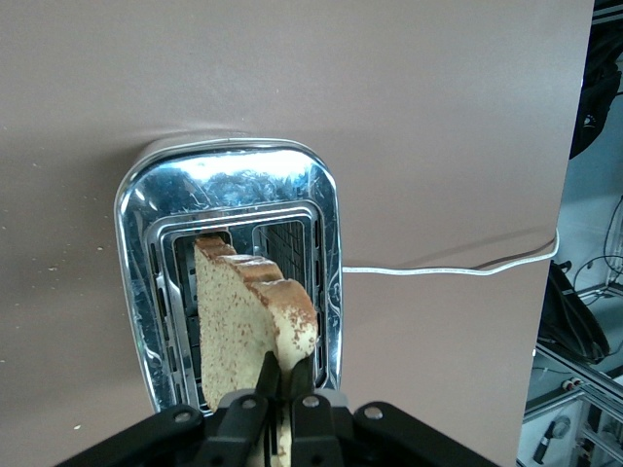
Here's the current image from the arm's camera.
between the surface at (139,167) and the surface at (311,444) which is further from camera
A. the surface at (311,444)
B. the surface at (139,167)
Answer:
B
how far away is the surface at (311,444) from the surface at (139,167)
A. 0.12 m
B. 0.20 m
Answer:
B
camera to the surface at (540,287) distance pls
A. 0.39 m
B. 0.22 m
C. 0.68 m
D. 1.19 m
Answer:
C
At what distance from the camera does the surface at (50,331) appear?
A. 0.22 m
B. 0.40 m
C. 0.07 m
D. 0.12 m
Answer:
B
